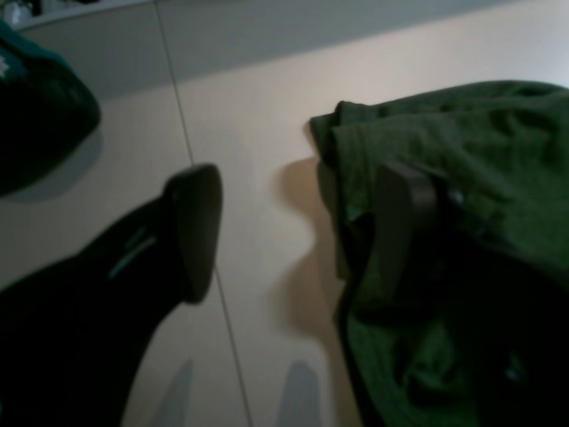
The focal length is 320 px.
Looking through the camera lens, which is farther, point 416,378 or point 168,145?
point 168,145

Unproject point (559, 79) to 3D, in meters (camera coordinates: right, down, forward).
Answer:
(0.221, -0.108, 0.241)

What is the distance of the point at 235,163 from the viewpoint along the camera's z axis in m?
0.23

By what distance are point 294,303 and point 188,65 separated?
0.20m

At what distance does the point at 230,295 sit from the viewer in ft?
0.64

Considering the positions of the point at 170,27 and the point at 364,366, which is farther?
the point at 170,27

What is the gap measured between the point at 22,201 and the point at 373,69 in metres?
0.27

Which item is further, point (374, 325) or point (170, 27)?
point (170, 27)

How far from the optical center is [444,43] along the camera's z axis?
26.0 centimetres

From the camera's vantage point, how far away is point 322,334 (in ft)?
0.60

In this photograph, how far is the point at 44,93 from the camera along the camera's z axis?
206mm

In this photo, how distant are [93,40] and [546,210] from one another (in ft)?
1.19

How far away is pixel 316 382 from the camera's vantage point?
0.571 feet

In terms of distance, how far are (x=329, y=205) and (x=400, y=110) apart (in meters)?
0.09

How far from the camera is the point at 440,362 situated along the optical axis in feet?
0.56

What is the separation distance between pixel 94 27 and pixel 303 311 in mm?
287

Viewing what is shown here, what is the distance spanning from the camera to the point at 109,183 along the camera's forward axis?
225 millimetres

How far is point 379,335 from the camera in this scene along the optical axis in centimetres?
17.7

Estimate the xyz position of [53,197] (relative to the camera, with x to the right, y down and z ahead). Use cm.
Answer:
(-15.2, -1.0, 22.4)

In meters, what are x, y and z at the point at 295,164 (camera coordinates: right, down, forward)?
(0.008, -0.034, 0.224)

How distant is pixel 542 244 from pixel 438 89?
13.5 centimetres
